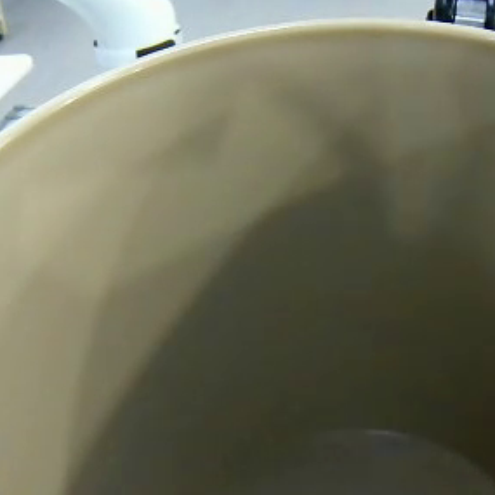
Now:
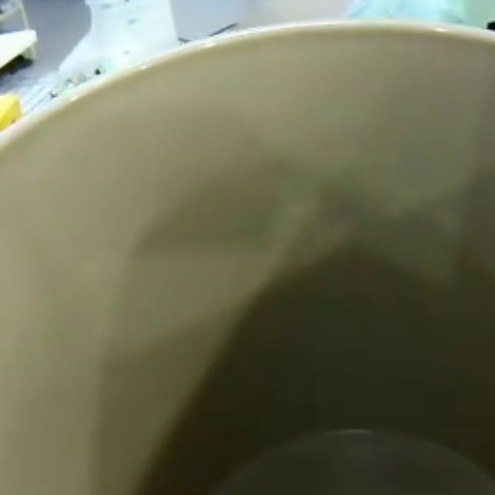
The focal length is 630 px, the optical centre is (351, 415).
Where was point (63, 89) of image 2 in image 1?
hidden
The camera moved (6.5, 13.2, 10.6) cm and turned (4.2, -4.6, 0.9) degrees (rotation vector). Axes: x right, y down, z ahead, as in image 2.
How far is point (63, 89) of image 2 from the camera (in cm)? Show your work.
Match in image 1: hidden, so can't triangulate
Depth ≈ 72.1 cm
